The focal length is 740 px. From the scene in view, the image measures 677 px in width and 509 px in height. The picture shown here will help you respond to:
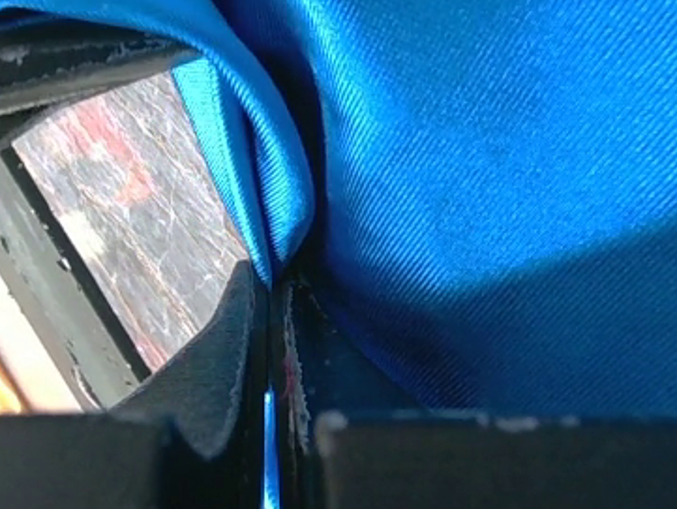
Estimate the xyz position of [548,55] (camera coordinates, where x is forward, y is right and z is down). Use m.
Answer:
(0.082, 0.024, -0.022)

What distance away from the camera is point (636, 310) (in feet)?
0.300

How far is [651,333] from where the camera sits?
0.092 meters

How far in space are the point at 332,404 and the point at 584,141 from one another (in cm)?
4.1

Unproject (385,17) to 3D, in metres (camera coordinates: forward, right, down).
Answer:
(0.093, 0.006, -0.031)

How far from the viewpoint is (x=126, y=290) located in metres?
0.250

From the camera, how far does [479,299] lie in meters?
0.106

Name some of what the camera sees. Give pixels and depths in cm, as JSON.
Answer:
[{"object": "napkin", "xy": [531, 8], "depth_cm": 8.1}]

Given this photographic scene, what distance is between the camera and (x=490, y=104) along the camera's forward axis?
0.090m

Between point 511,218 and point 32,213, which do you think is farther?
point 32,213

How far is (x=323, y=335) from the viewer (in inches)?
4.15

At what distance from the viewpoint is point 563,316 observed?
9.9 centimetres

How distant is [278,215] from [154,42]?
1.38 inches

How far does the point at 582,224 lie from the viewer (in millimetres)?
90

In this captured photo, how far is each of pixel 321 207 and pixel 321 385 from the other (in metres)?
0.040

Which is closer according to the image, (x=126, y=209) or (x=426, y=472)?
(x=426, y=472)

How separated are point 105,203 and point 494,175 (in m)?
0.156

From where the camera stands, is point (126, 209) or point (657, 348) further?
point (126, 209)
